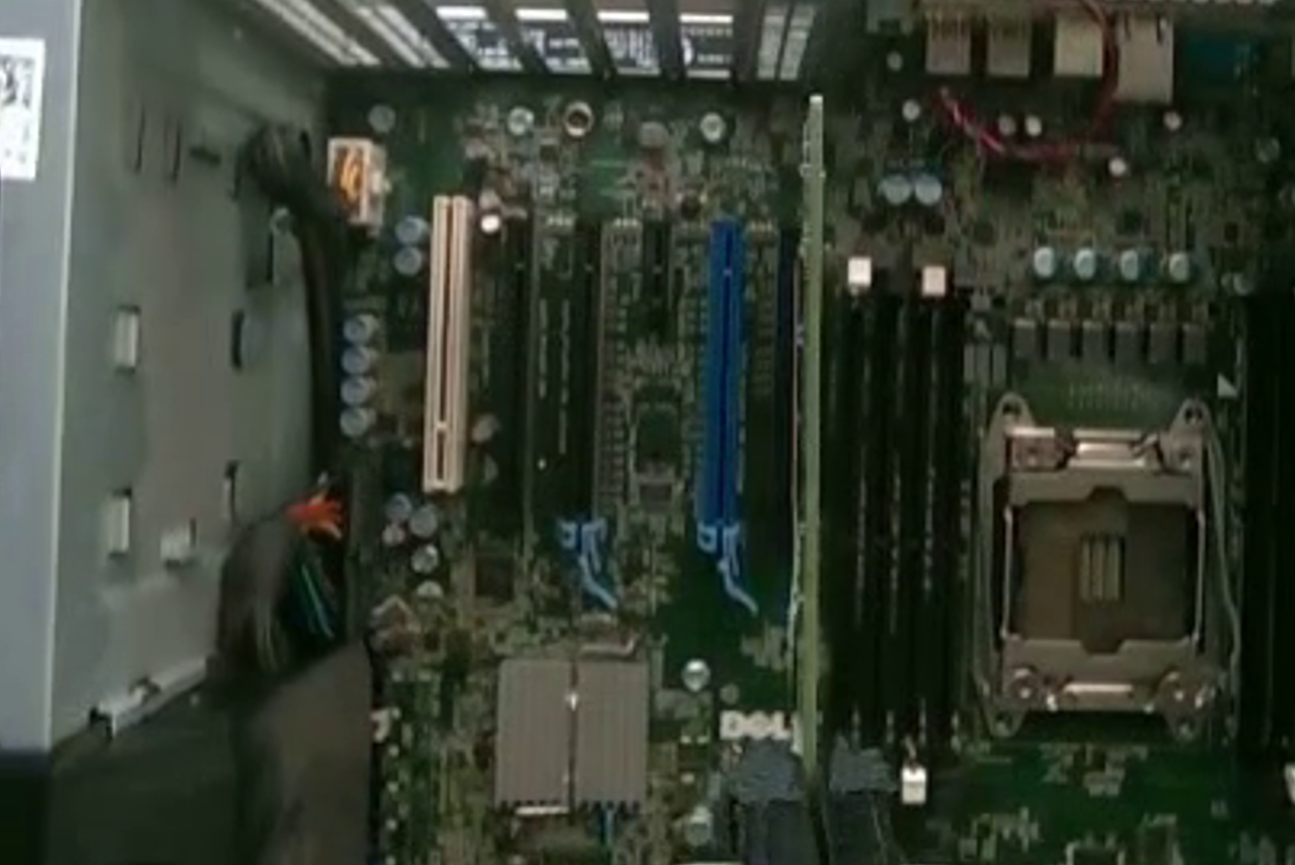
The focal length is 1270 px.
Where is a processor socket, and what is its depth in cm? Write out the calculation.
Pixel: (1100, 545)
Endpoints: (1099, 710), (1104, 428)
Span in pixels = √((1104 − 1099)² + (710 − 428)²) = 282 px
Physical span ≈ 8.5 cm
Depth = focal length × physical span ÷ span in pixels = 1270 × 8.5 ÷ 282 = 38.3 cm
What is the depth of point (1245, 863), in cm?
38.2
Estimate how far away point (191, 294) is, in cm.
29.4
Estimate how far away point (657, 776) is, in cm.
37.9
